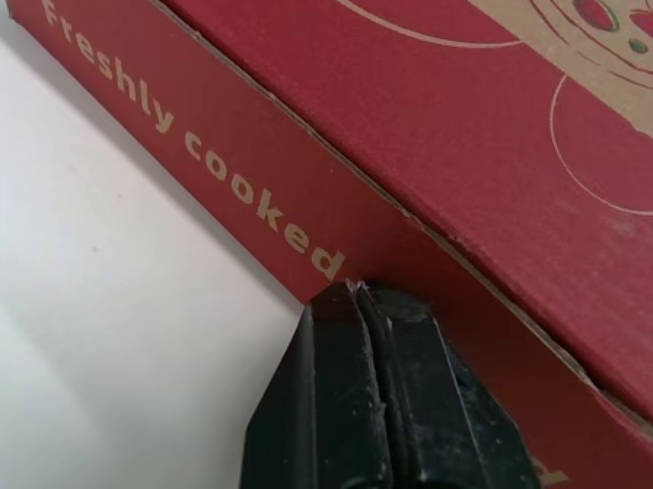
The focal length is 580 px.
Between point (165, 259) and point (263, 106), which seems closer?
point (263, 106)

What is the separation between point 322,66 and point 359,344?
43mm

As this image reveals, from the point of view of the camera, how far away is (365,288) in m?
0.089

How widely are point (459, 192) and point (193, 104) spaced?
0.171 ft

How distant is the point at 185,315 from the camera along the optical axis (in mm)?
123

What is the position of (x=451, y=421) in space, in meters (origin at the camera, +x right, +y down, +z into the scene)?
(0.014, 0.019, 0.063)

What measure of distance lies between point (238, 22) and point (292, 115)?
1.9 centimetres

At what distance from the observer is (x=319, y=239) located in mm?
101

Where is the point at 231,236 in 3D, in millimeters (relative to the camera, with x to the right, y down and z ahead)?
(-22, -2, 135)

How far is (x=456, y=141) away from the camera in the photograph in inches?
3.40

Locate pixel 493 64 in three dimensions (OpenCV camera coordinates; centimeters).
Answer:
(2.8, -3.1, 9.9)

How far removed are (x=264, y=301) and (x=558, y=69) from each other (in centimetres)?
7.5

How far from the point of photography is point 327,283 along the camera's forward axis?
109 mm

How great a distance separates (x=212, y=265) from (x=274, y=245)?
0.84 inches

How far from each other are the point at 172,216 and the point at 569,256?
8.8 centimetres

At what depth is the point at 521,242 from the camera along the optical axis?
79 mm

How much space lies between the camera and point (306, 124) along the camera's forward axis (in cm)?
8.5

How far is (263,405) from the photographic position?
7.0 cm

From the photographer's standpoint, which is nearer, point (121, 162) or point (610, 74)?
point (610, 74)

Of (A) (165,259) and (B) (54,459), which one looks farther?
(A) (165,259)

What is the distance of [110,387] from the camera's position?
0.367ft
